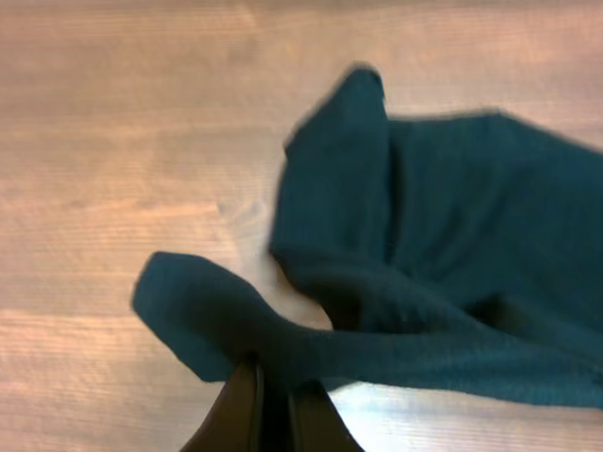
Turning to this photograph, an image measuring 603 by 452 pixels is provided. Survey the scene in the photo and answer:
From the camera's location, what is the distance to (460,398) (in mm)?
385

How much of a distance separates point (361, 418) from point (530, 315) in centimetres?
17.9

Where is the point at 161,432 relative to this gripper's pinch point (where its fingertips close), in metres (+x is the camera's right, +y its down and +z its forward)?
(-0.125, 0.161, 0.279)

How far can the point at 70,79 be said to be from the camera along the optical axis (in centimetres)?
46.7

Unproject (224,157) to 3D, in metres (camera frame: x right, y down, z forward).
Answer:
(-0.085, -0.075, 0.443)

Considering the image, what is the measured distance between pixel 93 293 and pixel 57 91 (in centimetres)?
24.8

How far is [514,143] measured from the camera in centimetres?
42.9

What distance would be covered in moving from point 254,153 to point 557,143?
313mm

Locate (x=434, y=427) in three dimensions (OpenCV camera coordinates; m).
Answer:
(0.121, 0.185, 0.379)

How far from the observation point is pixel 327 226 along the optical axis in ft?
1.311

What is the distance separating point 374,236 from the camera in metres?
0.394

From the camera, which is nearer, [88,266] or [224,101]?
[88,266]

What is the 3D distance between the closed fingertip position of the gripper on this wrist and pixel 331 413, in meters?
0.032

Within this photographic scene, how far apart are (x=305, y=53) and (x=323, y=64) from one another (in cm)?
2.5

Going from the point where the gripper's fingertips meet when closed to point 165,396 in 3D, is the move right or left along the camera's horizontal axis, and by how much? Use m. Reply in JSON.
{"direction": "left", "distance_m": 0.124}

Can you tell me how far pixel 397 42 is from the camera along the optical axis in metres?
0.480

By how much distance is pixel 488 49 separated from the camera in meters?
0.478

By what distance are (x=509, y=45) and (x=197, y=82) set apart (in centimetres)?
36.0

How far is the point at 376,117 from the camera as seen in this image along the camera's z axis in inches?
16.80

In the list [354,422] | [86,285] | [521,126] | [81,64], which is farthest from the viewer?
[81,64]

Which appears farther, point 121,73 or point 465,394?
point 121,73

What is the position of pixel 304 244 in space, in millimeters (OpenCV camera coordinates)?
(2, 18, 398)

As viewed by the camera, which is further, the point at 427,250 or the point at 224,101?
the point at 224,101

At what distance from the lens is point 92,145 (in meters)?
0.446

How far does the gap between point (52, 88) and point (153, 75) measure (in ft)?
0.404

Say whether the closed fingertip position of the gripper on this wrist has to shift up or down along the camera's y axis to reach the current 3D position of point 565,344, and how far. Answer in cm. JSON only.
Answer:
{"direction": "down", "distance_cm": 6.9}

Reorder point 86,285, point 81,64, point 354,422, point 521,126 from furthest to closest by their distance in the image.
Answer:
point 81,64, point 521,126, point 86,285, point 354,422
